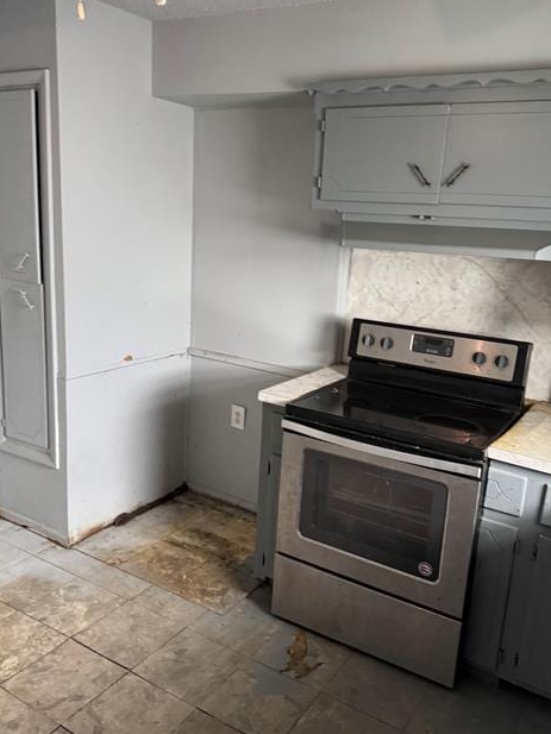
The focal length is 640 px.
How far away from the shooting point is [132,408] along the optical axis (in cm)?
314

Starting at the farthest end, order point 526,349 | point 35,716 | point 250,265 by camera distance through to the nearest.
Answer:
point 250,265 > point 526,349 > point 35,716

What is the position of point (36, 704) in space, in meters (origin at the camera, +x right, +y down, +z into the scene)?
(-0.76, 1.07, 2.06)

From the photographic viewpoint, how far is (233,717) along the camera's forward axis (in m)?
2.04

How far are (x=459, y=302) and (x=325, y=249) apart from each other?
650mm

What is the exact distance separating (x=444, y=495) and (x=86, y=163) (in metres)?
1.93

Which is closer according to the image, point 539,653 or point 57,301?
point 539,653

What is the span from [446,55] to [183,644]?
7.50ft

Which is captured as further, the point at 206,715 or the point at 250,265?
the point at 250,265

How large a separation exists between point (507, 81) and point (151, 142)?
162cm

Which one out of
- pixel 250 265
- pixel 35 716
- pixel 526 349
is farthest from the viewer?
pixel 250 265

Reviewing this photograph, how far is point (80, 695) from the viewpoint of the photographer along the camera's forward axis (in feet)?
6.90

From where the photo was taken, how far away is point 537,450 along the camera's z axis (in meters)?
1.98

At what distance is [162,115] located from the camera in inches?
117

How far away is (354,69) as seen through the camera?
7.73ft

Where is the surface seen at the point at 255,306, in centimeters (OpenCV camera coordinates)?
(-10, -30, 314)

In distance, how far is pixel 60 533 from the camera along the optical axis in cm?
296

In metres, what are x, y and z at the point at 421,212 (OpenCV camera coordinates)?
(0.51, -0.54, 2.24)

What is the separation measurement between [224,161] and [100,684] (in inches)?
90.4

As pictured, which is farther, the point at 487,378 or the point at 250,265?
the point at 250,265

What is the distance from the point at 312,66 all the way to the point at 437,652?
217 cm

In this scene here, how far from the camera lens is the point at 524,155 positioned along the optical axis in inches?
80.0

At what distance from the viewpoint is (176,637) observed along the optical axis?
2395mm
